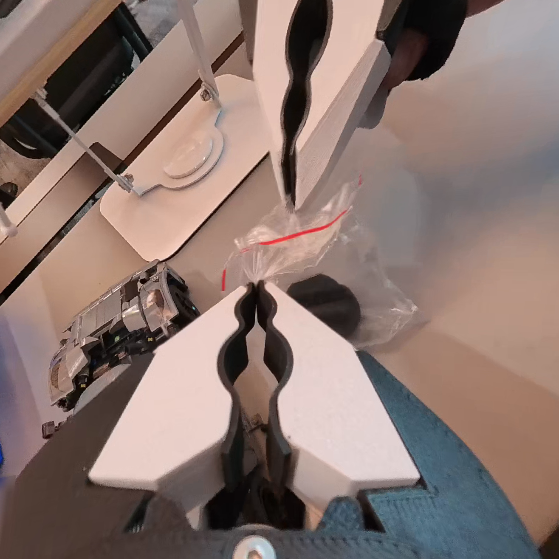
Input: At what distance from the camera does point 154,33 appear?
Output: Somewhere near 2204 mm.
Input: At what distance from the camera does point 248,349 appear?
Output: Somewhere near 258 mm.
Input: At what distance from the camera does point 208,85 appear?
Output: Somewhere near 392 mm.
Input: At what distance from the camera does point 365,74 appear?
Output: Somewhere near 137 mm.
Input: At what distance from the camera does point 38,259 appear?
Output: Somewhere near 430 mm.
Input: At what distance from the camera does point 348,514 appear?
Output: Somewhere near 54 mm.
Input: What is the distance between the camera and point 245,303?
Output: Point 245,303 sits about 119 mm away.
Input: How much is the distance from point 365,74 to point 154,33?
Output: Around 2600 mm, point to point.
